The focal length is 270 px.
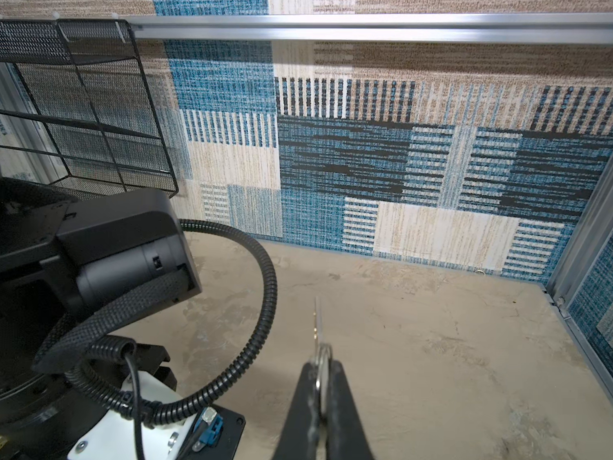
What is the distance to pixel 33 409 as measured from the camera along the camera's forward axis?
16.2 cm

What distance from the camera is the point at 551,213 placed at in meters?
0.461

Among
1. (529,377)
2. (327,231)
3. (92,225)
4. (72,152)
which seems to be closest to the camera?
(92,225)

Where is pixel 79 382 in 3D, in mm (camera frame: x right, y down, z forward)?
(-129, 81, 167)

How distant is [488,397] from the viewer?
0.332 meters

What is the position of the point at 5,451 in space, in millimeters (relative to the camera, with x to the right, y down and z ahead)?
(-174, 121, 173)

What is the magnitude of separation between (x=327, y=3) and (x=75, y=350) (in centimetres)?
49.1

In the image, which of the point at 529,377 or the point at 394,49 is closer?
the point at 529,377

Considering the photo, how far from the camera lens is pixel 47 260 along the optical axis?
0.142 metres

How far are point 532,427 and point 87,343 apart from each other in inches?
16.89

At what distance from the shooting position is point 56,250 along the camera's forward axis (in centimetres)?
14.2

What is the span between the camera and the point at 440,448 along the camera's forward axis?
0.291 m

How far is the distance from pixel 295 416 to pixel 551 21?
18.58 inches

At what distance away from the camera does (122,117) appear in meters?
0.623

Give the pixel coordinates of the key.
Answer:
(318, 322)

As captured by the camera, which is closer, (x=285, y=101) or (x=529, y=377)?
(x=529, y=377)

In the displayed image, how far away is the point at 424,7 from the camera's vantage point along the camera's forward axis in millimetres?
384

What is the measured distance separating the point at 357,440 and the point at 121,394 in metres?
0.174
